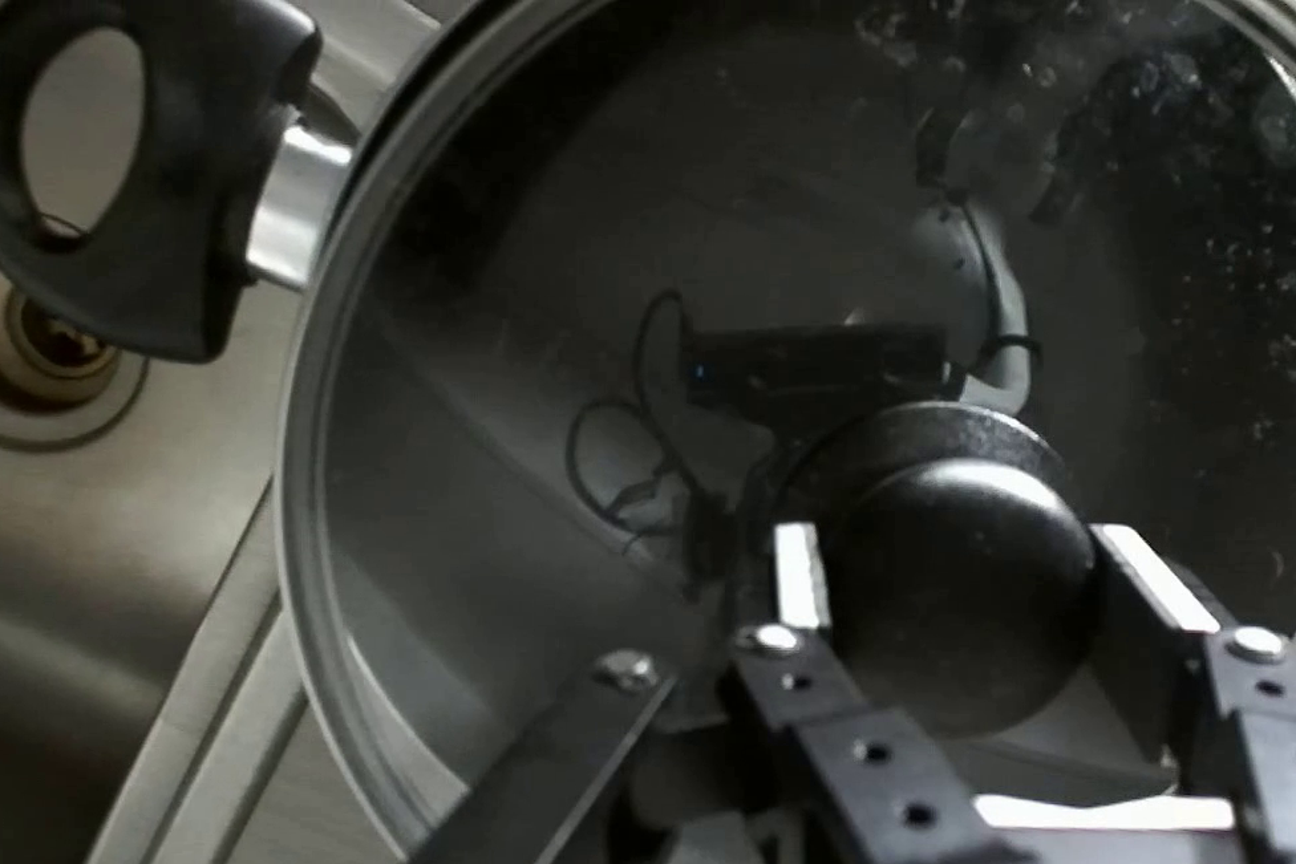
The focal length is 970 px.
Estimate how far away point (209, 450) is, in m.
0.499
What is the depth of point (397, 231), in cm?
19.4
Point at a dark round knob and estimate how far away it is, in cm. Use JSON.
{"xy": [967, 612], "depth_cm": 15.8}
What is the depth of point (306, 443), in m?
0.202
